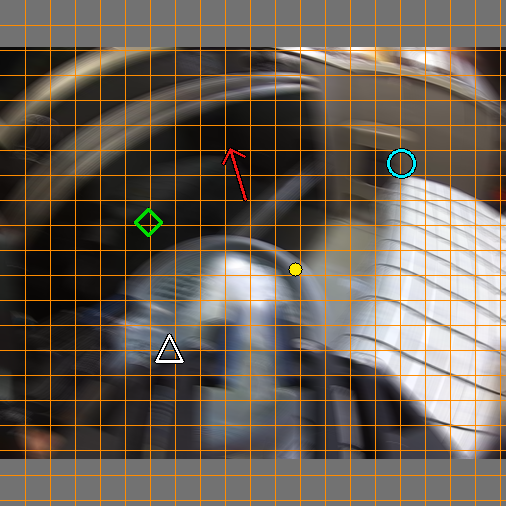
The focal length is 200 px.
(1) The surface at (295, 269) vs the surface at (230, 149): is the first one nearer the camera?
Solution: yes
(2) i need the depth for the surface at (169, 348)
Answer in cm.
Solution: 27.5 centimetres
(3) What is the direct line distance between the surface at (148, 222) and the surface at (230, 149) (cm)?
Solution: 19.2 centimetres
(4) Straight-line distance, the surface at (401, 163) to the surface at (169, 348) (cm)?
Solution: 89.6 centimetres
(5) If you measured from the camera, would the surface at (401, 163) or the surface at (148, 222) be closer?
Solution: the surface at (148, 222)
